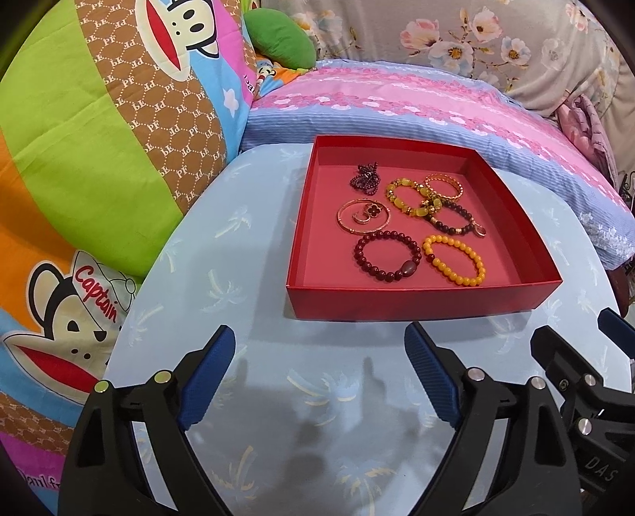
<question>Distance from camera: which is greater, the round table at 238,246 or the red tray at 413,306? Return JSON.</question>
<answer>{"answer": "round table"}</answer>
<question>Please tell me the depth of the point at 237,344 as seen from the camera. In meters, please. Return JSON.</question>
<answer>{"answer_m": 0.181}</answer>
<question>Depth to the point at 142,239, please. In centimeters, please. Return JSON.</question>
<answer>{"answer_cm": 23.4}</answer>
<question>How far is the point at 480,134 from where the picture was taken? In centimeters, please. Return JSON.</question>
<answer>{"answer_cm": 36.0}</answer>
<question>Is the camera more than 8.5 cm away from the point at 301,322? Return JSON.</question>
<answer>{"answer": true}</answer>
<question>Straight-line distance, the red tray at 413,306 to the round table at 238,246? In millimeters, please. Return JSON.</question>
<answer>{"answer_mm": 179}</answer>
